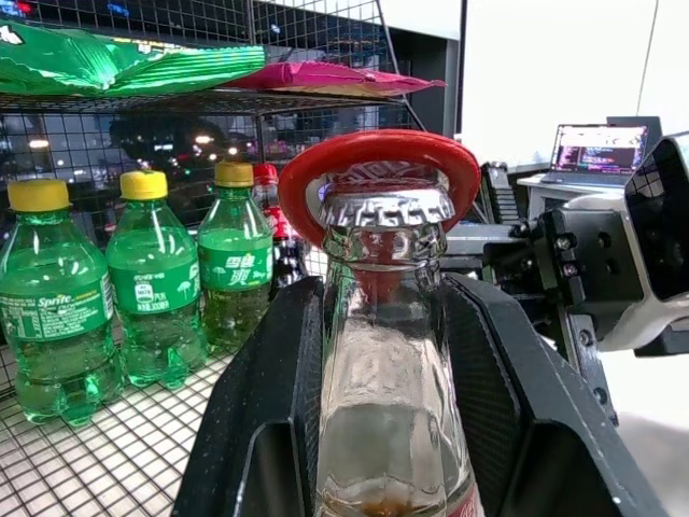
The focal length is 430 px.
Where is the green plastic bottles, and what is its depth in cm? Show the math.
Pixel: (57, 312)
Edge pixels: (39, 180), (72, 424)
Size in pixels = sqrt((72 - 39)**2 + (424 - 180)**2) = 246 px
Real size ~ 16.3 cm
Distance from the camera = focal length * real size / size in pixels = 430 * 16.3 / 246 = 28.5 cm
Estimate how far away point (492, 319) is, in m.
0.08
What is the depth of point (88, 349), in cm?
27.5
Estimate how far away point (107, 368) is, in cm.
29.3
